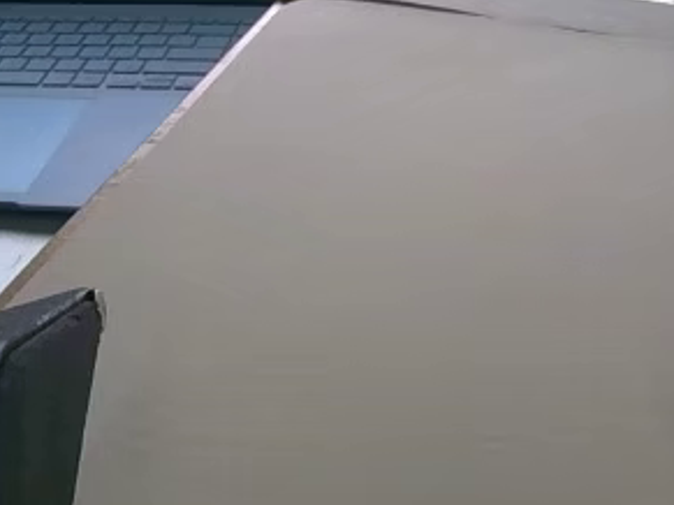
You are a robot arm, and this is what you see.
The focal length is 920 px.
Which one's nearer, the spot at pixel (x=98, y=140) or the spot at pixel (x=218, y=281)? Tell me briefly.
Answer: The spot at pixel (x=218, y=281) is closer to the camera.
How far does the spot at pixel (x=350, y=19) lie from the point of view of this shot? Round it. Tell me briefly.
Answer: It's roughly 23 centimetres from the lens.
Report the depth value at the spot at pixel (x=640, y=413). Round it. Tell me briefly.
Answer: 12 centimetres or so.
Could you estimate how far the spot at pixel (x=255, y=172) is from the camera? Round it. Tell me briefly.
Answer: 20 centimetres or so.
